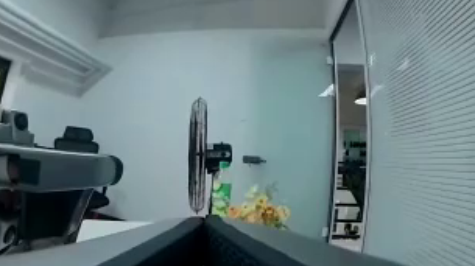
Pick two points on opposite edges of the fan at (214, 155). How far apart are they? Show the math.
True span ≈ 27.6 cm
Opposite edges: (189, 155), (231, 155)
Apparent span = 231 - 189 = 42 px
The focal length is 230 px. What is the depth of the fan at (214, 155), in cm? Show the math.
Depth = focal length × true span / apparent span = 230 × 27.6 / 42 = 151.1 cm
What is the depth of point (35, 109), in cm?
244.5
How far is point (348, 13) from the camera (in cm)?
182.3
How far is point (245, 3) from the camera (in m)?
2.809
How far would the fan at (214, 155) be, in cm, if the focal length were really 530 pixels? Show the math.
Depth = focal length × true span / apparent span = 530 × 27.6 / 42 = 348.3 cm
